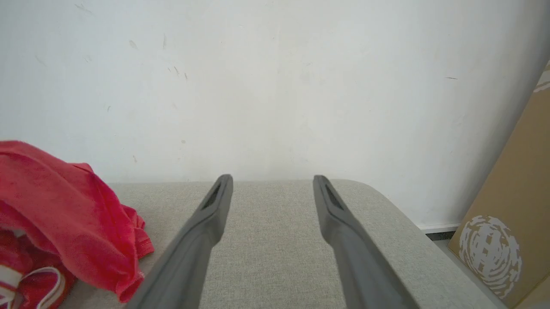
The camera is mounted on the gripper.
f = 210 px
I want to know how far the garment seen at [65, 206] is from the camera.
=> 18.9 cm
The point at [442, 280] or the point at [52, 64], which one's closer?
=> The point at [442, 280]
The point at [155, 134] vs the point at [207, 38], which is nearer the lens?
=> The point at [207, 38]
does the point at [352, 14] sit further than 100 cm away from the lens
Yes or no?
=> No
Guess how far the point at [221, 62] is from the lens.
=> 45.5 cm
